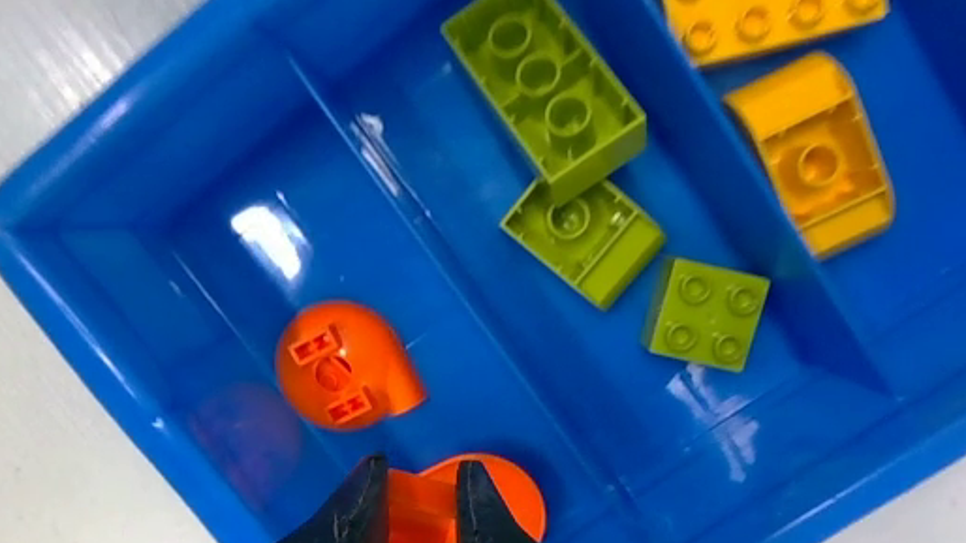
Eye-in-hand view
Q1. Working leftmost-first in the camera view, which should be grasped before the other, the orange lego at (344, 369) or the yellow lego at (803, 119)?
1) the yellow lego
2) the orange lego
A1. 2)

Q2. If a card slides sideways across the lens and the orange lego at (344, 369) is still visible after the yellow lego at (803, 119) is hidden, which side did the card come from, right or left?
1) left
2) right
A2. 2)

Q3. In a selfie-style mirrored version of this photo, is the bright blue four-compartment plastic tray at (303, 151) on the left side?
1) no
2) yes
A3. 1)

